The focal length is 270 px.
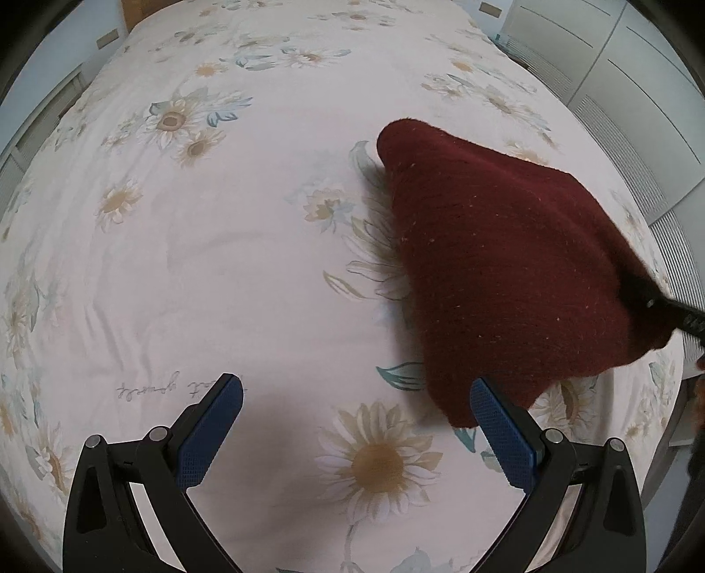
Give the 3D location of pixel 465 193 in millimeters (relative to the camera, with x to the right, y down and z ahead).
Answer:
(73, -67, 158)

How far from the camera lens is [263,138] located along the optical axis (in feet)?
0.84

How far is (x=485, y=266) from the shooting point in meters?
0.14

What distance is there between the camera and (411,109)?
0.31 meters

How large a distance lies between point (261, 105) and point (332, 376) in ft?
1.13

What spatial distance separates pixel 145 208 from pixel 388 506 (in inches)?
14.09

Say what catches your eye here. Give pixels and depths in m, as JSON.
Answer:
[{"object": "dark red knitted garment", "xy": [506, 273], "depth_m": 0.141}, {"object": "flowered bedsheet", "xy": [220, 246], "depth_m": 0.211}]

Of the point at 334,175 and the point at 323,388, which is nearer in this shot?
the point at 323,388

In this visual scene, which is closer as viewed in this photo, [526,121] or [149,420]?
[149,420]

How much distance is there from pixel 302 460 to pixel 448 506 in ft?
0.41

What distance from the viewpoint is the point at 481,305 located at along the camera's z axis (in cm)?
14.1

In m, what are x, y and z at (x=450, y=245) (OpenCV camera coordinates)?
(0.057, -0.030, 0.154)

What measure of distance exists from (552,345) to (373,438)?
0.448ft

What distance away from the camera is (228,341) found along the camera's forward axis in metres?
0.19

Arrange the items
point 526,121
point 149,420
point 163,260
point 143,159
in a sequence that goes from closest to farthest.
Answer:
point 149,420 < point 163,260 < point 143,159 < point 526,121

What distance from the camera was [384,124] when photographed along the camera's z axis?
28.6 centimetres

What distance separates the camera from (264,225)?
8.72 inches

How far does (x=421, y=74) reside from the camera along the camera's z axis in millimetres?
366
